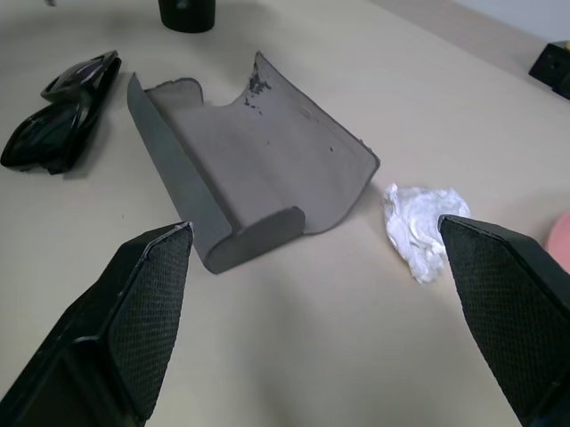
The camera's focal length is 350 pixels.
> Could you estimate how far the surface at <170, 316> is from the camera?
About 81 millimetres from the camera.
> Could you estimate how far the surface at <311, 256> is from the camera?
About 205 millimetres from the camera.
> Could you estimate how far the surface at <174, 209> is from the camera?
About 218 millimetres from the camera.
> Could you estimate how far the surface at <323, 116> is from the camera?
About 266 millimetres from the camera.
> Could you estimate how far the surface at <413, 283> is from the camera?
About 202 millimetres from the camera.
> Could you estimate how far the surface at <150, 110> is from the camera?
About 227 millimetres from the camera.
